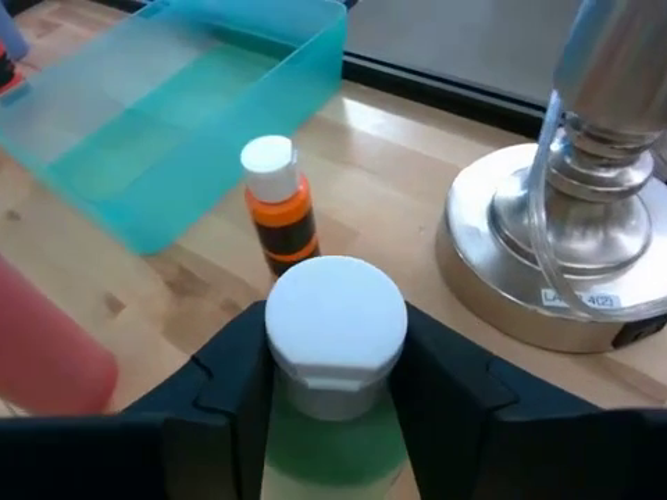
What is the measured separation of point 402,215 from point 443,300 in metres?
0.067

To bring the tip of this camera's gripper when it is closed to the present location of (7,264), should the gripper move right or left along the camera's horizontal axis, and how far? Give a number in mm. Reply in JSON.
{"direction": "left", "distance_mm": 143}

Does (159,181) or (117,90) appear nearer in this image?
(159,181)

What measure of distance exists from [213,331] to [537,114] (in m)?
0.271

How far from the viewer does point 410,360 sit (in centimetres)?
8.9

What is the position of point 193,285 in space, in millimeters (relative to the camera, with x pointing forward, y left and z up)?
(290, 92, -23)

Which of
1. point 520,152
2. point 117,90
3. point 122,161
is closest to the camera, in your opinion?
point 520,152

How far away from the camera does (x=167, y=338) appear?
26.9cm

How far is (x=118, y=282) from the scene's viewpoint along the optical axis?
297 mm

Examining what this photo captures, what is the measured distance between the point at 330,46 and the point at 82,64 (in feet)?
0.685

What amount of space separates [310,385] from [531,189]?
15.7cm

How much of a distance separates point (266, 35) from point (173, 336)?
30.3cm

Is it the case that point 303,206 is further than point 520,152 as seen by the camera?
No

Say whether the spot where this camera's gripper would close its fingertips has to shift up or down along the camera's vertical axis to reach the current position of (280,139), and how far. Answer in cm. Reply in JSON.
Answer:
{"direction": "up", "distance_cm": 7.0}

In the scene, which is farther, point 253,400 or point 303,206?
point 303,206

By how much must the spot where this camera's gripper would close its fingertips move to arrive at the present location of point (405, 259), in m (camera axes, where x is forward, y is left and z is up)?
(0.180, -0.043, 0.012)

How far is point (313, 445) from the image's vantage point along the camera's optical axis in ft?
0.310

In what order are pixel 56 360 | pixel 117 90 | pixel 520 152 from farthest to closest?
1. pixel 117 90
2. pixel 520 152
3. pixel 56 360

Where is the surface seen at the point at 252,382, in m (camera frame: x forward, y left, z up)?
(0.070, 0.013, -0.021)

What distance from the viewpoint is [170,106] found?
0.406 meters

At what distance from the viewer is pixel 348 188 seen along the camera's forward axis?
32.8cm

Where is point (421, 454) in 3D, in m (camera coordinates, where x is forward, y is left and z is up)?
(0.086, -0.016, -0.038)

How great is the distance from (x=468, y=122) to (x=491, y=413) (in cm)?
32.9

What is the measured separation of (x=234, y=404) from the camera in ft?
0.198

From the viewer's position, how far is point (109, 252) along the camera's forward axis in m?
0.313

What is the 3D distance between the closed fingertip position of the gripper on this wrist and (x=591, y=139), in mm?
153

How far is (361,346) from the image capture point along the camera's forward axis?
8.3 centimetres
